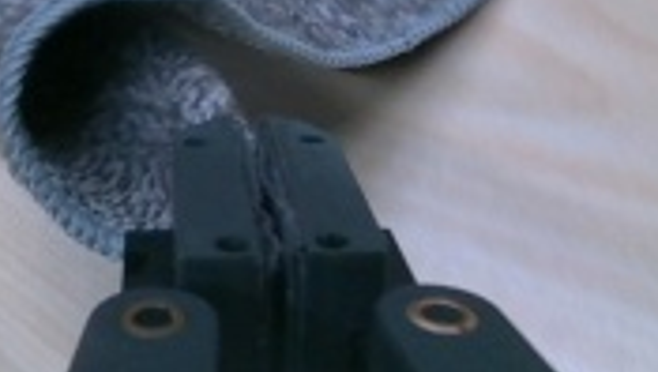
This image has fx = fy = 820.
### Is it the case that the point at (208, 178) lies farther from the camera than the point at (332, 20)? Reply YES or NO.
NO

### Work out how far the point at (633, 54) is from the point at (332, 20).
2.2 inches

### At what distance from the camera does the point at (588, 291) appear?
5.6 inches

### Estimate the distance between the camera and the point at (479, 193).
6.1 inches

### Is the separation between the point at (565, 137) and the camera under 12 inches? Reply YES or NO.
YES

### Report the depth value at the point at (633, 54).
6.4 inches

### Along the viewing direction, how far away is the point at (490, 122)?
6.4 inches

